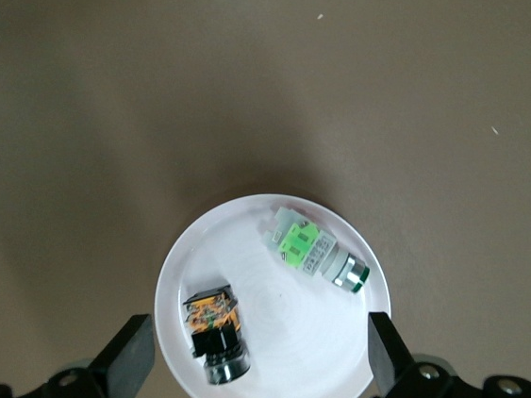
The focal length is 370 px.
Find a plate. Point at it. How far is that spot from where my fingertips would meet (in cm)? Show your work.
Where the fingertips would meet: pixel (260, 319), depth ≈ 16.4 cm
Plate: pixel (304, 325), depth ≈ 29.2 cm
Forward = object depth − fingertip depth = 29.2 − 16.4 = 12.8 cm
Right of the fingertips ≈ 2.7 cm
Down from the fingertips ≈ 5.2 cm
Distance = √(forward² + right² + down²) = √(12.8² + 2.7² + 5.2²) = 14.1 cm
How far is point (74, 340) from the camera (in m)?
0.307
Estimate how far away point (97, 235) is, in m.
0.306
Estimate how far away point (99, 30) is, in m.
0.306
